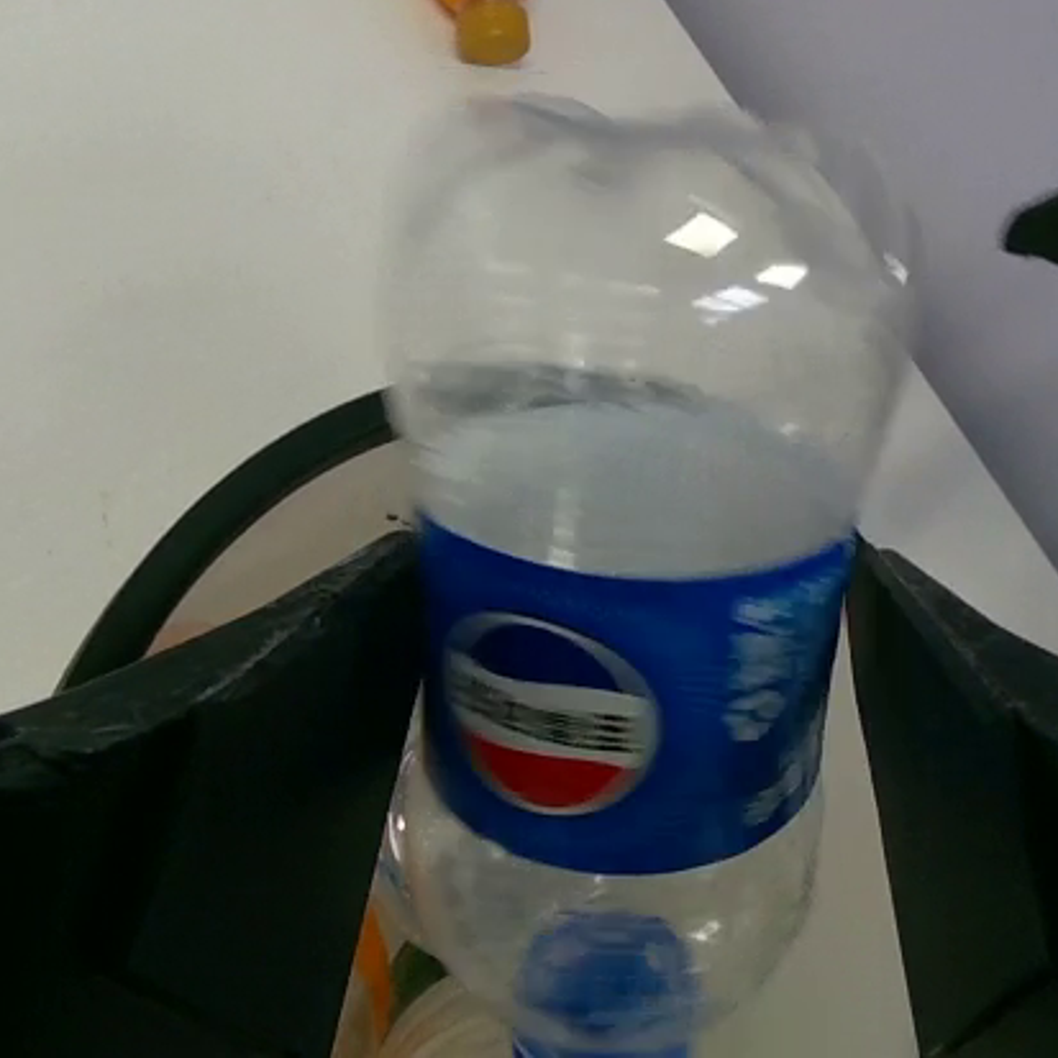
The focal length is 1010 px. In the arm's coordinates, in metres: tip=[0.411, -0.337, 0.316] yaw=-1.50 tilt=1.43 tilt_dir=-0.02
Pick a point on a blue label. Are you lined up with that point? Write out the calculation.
Blue label: pixel (628, 726)
Spot straight below the gripper: (635, 565)
Error right in the image ≈ -0.006 m
Error up in the image ≈ -0.028 m
Image right, in the arm's axes = (cos(yaw), sin(yaw)) = (cos(-1.50), sin(-1.50)) = (0.071, -0.997)
Image up, in the arm's axes = (-sin(yaw), cos(yaw)) = (0.997, 0.071)
Move = error right × image right + error up × image up = -0.006 × (0.071, -0.997) + (-0.028) × (0.997, 0.071) = (-0.028, 0.004) m
Target = tip + move = (0.411, -0.337) + (-0.028, 0.004) = (0.383, -0.333) m
Distance to move = √((-0.028)² + 0.004²) = 0.028 m
Lined up (within 0.02 m)? 0.028 ≥ 0.02, so no
